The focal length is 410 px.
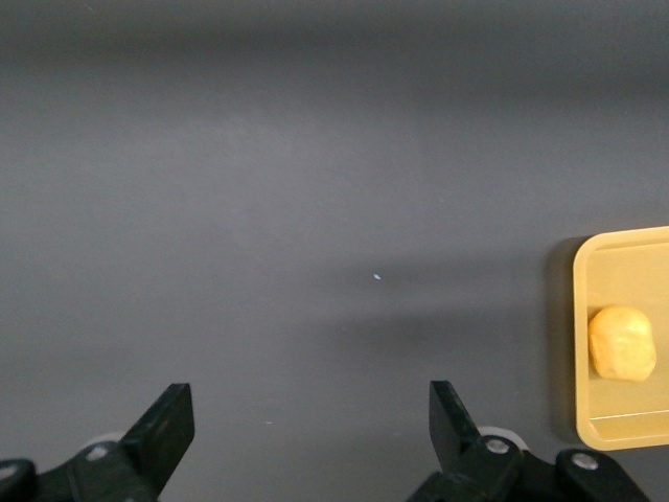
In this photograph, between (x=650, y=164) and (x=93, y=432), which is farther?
(x=93, y=432)

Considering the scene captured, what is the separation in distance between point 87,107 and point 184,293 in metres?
0.232

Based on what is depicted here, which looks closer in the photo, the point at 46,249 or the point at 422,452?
the point at 46,249

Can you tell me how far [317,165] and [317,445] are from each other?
1.114ft

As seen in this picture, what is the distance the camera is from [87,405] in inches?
19.28

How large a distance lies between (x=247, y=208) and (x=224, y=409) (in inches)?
9.69

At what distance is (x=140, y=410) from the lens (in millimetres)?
492

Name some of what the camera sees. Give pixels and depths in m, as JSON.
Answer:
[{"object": "tray", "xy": [612, 261], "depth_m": 0.475}]

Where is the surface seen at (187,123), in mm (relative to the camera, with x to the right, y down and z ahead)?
(-167, -146, 448)

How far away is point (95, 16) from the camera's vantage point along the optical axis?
43.2 centimetres

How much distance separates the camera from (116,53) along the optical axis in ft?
1.434

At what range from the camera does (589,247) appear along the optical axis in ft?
1.469

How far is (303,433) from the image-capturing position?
0.499 meters

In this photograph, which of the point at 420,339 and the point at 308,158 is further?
the point at 420,339

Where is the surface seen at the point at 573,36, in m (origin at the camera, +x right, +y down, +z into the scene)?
(0.260, -0.242, 0.443)

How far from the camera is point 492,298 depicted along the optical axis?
48.1 cm

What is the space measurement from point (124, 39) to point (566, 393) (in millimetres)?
659

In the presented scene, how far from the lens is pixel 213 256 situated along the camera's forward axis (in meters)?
0.468
